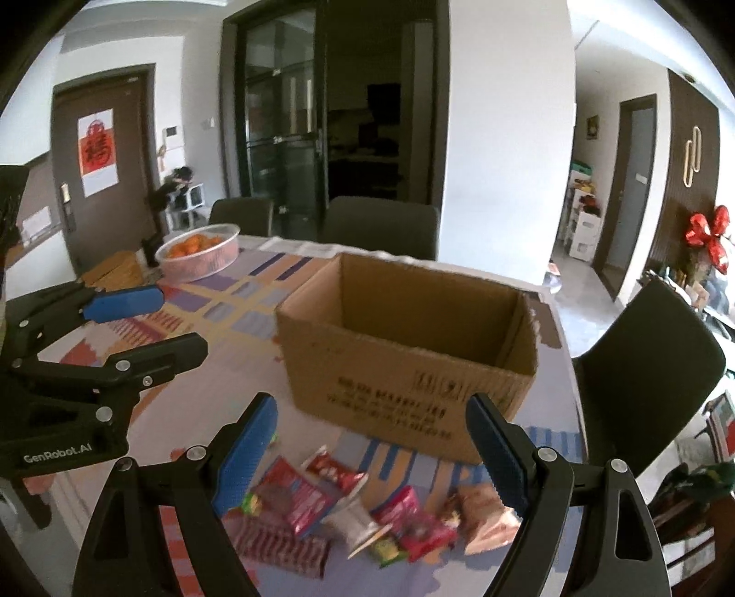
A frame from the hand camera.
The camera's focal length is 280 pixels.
From the viewpoint of this shot, is the surface at (211, 420) under 600 millimeters away?
Yes

Does the camera see the surface at (286, 527) from a shorter distance than the surface at (263, 115)?
Yes

Which is nearest the camera out of the surface at (588, 187) and the surface at (543, 396)?
The surface at (543, 396)

Check whether the distance from the camera to the surface at (353, 105) is below 1000 millimeters.
No

How much distance separates the camera from the surface at (557, 197) (millimetres)?
1038 millimeters

